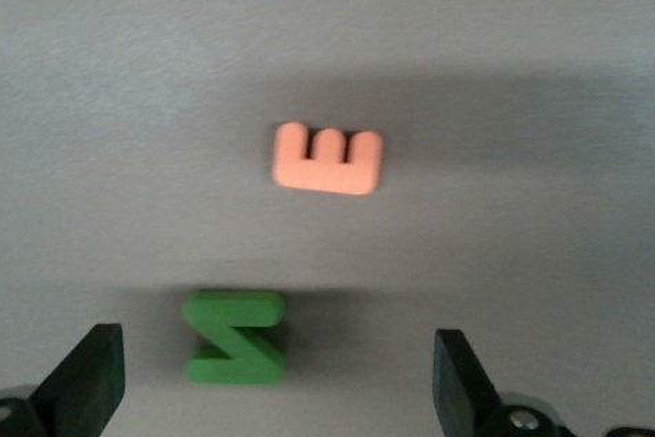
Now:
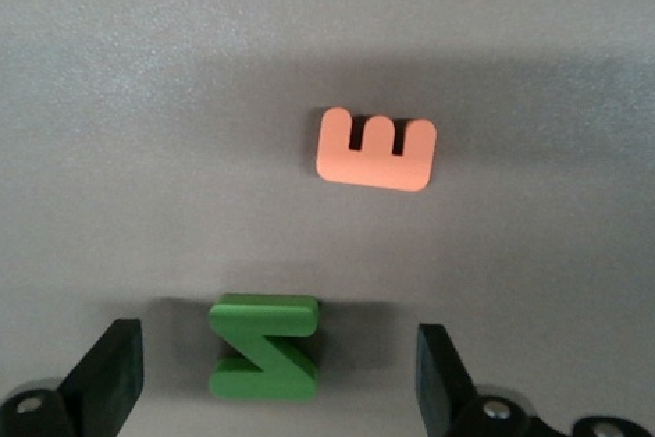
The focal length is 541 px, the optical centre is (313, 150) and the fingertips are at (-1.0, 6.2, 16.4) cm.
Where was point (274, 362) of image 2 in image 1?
[242, 350]
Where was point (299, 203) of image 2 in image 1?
[262, 208]
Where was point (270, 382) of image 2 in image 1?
[240, 368]
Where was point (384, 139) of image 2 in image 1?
[335, 150]
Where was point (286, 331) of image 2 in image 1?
[252, 323]
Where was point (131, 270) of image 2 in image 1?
[115, 271]
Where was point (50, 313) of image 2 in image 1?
[43, 311]
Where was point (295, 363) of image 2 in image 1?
[261, 351]
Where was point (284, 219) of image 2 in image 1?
[249, 222]
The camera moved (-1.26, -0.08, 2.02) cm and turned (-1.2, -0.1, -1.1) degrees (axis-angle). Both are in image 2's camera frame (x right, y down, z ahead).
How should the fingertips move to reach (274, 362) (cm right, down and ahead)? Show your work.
In image 1: (242, 350)
Lens distortion: small
With the camera's turn undone = (242, 350) rotated by (1.2, 0.1, 1.1) degrees = (240, 336)
Parallax in x = 240 − 274 = -34 px
Pixels from centre = 240 − 313 = -73 px
Depth = (focal length × move right − pixels from centre × move ahead) ÷ parallax = (541 × (-1.26) − (-73) × 2.02) ÷ (-34) = (-681.66 − (-147.46)) ÷ (-34) = -534.2 ÷ (-34) = 15.7 cm
Right of the camera = (x − centre x) × depth ÷ focal length = (274 − 313) × 15.7 ÷ 541 = -1.1 cm
Down from the camera = (y − centre y) × depth ÷ focal length = (362 − 150) × 15.7 ÷ 541 = 6.2 cm
Offset = (right, down, depth) − fingertips = (-1.1, 6.2, 15.7) − (-1.0, 6.2, 16.4) = (-0.1, 0.0, -0.7) cm
If I closed now, would that point be between the fingertips? yes
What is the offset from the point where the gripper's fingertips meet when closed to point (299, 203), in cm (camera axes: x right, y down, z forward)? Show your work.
In image 1: (262, 208)
Lens distortion: small
With the camera's turn undone = (262, 208) rotated by (1.2, 0.1, 1.1) degrees = (262, 196)
Parallax in x = 262 − 299 = -37 px
Pixels from centre = 262 − 313 = -51 px
Depth = (focal length × move right − pixels from centre × move ahead) ÷ parallax = (541 × (-1.26) − (-51) × 2.02) ÷ (-37) = (-681.66 − (-103.02)) ÷ (-37) = -578.64 ÷ (-37) = 15.6 cm
Right of the camera = (x − centre x) × depth ÷ focal length = (299 − 313) × 15.6 ÷ 541 = -0.4 cm
Down from the camera = (y − centre y) × depth ÷ focal length = (203 − 150) × 15.6 ÷ 541 = 1.5 cm
Offset = (right, down, depth) − fingertips = (-0.4, 1.5, 15.6) − (-1.0, 6.2, 16.4) = (0.6, -4.7, -0.8) cm
If I closed now, would that point be between the fingertips? no
